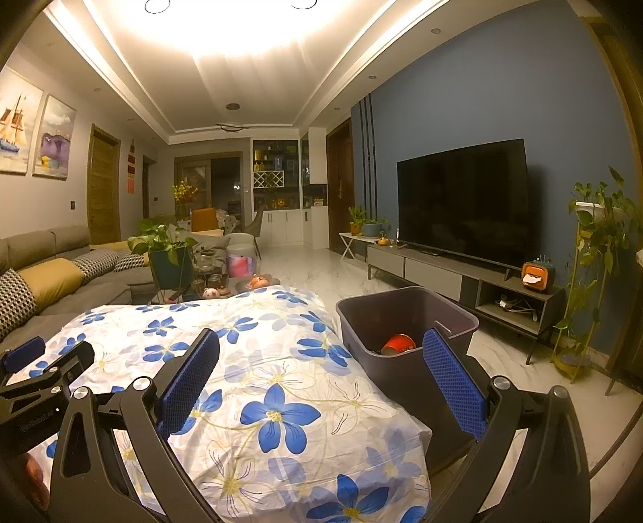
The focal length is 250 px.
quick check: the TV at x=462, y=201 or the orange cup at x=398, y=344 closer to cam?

The orange cup.

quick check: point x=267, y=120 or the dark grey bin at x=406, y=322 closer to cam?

The dark grey bin at x=406, y=322.

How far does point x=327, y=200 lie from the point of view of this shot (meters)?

4.829 meters.

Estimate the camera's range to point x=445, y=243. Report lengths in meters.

1.899 meters.

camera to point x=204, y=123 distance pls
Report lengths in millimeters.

3910 millimeters.

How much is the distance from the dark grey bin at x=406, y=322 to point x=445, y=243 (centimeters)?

159.4 centimeters.

